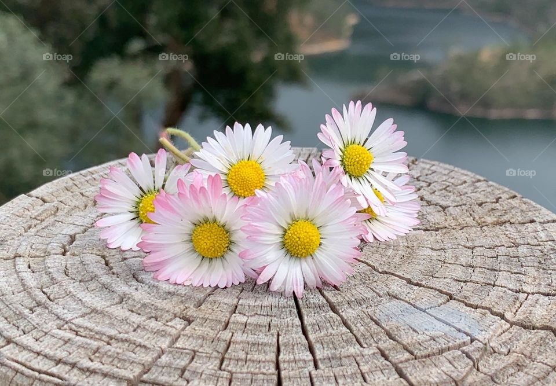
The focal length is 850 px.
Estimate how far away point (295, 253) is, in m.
0.177
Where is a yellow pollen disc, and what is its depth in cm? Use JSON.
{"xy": [302, 238], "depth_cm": 17.6}
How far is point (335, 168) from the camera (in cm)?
18.6
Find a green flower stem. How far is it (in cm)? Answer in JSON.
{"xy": [185, 137], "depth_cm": 20.9}
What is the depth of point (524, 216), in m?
0.218
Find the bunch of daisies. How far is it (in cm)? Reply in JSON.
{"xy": [262, 205], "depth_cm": 17.4}
